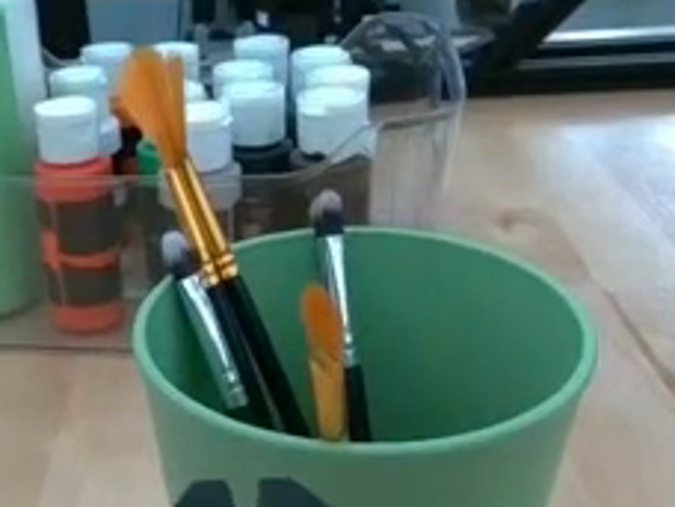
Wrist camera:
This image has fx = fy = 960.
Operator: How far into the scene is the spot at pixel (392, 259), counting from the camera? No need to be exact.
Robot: about 0.23 metres
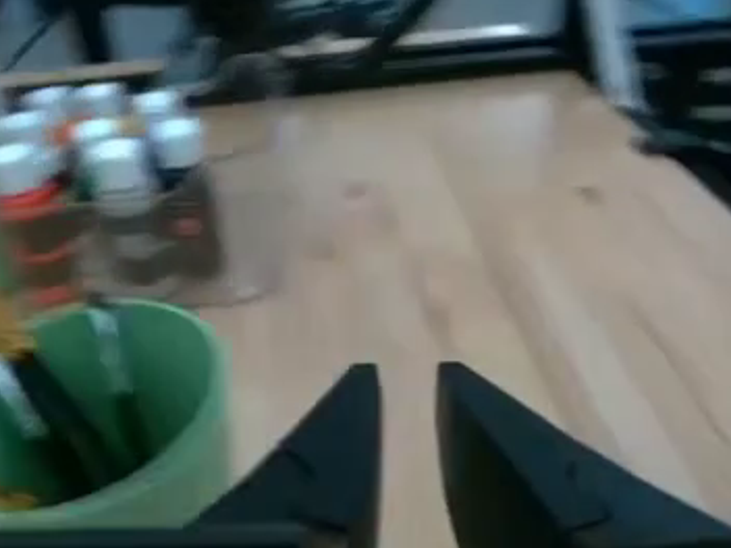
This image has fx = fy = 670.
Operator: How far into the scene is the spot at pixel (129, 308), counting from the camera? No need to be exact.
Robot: about 0.23 metres
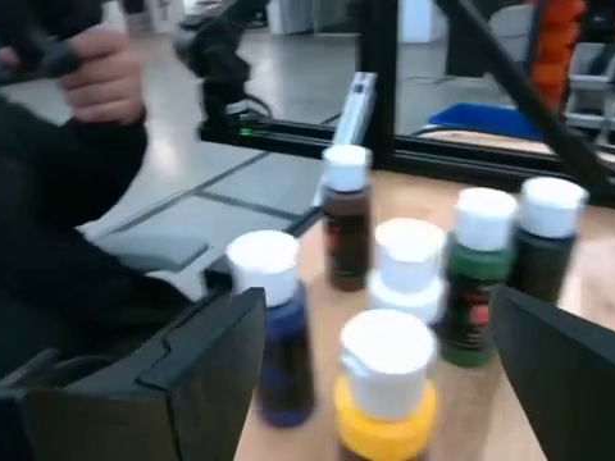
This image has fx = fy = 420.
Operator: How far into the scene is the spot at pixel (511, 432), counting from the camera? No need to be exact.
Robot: about 0.19 metres
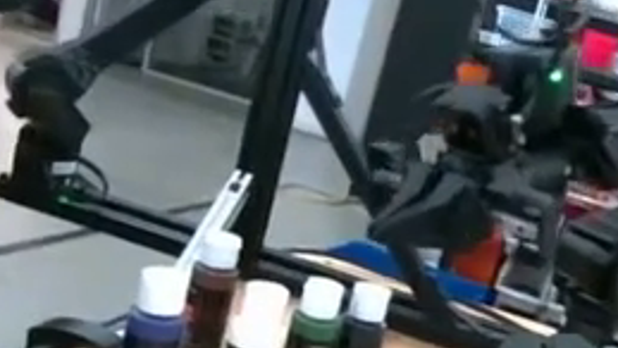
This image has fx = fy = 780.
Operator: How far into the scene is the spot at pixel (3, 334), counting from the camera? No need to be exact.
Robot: about 2.52 metres
